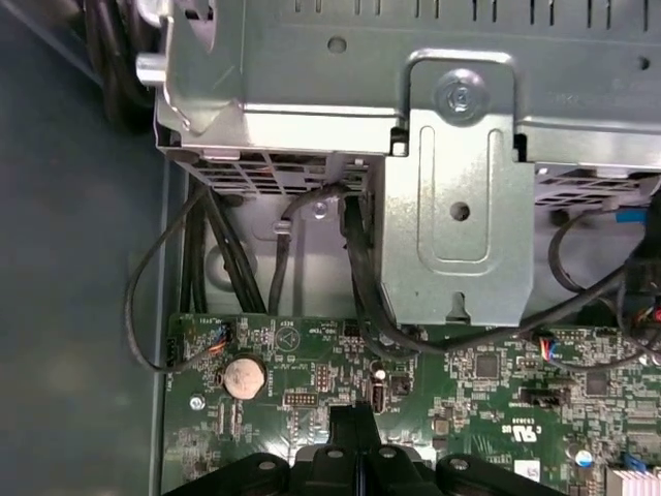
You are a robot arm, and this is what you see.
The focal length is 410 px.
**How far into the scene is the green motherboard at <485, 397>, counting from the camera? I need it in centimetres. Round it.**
That's 21 centimetres.

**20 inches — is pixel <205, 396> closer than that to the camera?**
Yes

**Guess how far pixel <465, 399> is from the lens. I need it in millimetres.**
208 millimetres or so.

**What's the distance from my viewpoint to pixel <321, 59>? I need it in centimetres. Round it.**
Somewhere near 13 centimetres.

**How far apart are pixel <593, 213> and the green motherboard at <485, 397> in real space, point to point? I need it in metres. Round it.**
Around 0.12 metres, point to point.

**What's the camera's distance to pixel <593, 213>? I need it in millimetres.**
It's 223 millimetres away.

